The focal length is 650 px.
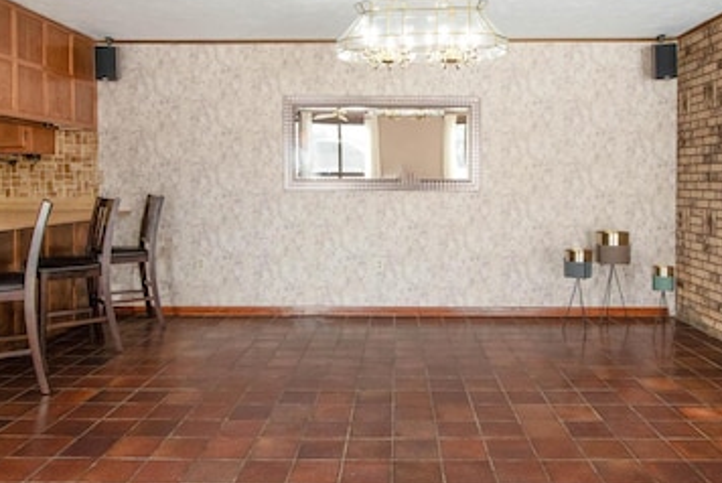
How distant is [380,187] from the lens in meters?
5.84

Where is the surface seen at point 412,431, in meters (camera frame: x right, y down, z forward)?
(0.25, 0.91, 3.18)

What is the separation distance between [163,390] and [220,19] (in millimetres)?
2898

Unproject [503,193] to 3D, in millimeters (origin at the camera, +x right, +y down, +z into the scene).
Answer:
(1277, -431, 5794)

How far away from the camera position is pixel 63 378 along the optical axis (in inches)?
159

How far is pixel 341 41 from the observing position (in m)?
3.81

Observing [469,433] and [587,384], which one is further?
[587,384]

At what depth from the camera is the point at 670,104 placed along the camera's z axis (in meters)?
5.67

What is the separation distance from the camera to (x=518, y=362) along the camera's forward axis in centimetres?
440

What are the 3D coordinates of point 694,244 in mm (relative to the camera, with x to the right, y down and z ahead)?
(2779, 20, 5417)

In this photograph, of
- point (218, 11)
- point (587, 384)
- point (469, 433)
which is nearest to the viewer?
point (469, 433)

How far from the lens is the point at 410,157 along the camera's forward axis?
5821 mm

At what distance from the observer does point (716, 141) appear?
16.4 ft

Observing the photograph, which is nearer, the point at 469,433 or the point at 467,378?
the point at 469,433

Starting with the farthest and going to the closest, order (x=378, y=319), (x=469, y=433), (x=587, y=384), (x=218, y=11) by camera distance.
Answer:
(x=378, y=319), (x=218, y=11), (x=587, y=384), (x=469, y=433)

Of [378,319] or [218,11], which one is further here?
[378,319]

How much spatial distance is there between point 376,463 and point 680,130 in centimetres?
435

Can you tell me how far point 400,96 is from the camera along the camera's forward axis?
228 inches

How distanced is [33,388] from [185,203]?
241cm

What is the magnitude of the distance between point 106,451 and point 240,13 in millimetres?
3291

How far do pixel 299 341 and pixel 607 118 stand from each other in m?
3.31

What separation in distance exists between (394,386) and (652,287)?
116 inches

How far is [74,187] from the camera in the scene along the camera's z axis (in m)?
5.98
